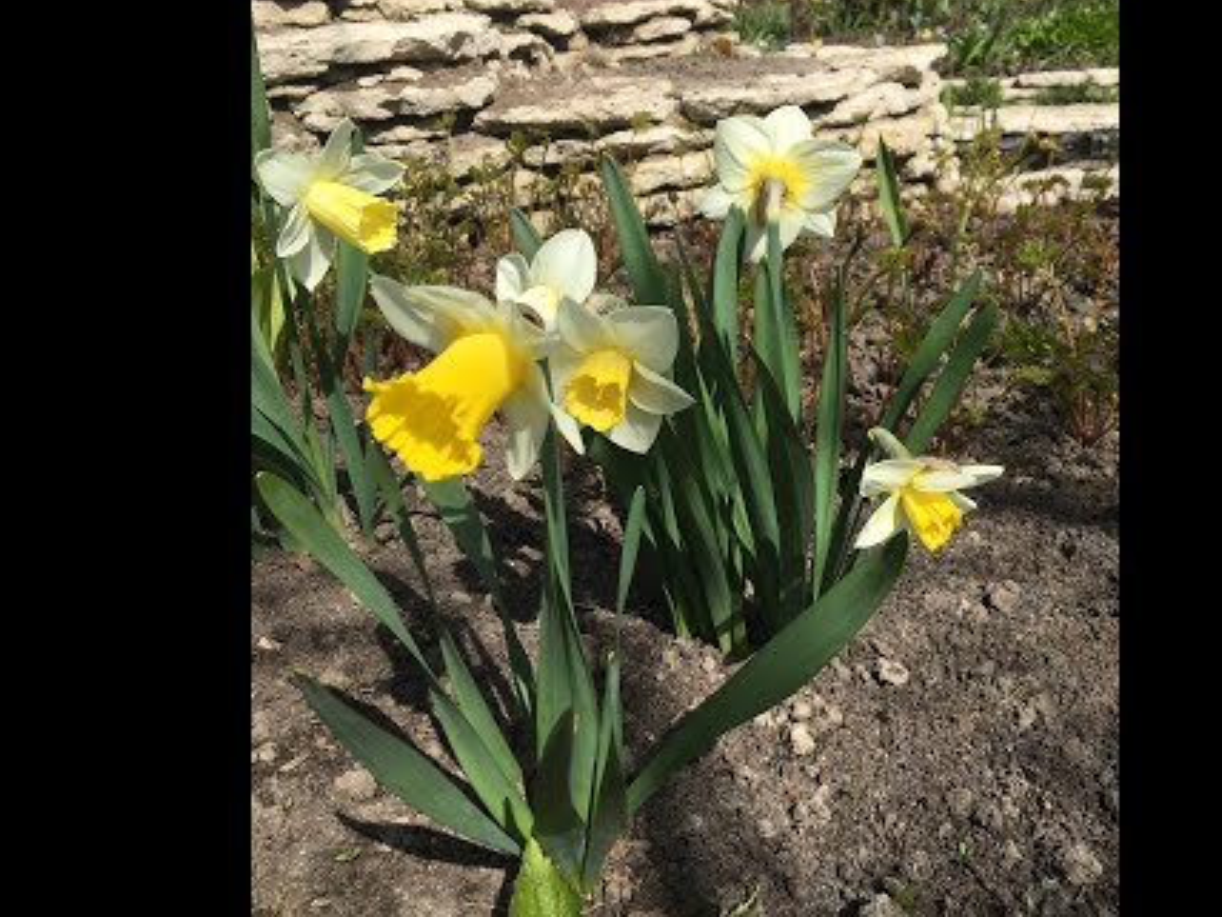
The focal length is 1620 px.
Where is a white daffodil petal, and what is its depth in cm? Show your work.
Position in the image: (429, 309)
Endpoints: (372, 295), (492, 318)
Apparent size = sqrt((492 - 372)^2 + (318 - 295)^2) = 122 px
Real size: about 3.7 cm
Depth = focal length * real size / apparent size = 1620 * 3.7 / 122 = 49.1 cm
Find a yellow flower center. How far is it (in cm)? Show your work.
Position in the image: (446, 404)
Endpoints: (392, 447), (518, 347)
Apparent size = sqrt((518 - 392)^2 + (447 - 347)^2) = 161 px
Real size: about 4.8 cm
Depth = focal length * real size / apparent size = 1620 * 4.8 / 161 = 48.3 cm
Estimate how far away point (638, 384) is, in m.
0.509
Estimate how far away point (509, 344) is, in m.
0.490
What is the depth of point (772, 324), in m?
0.681
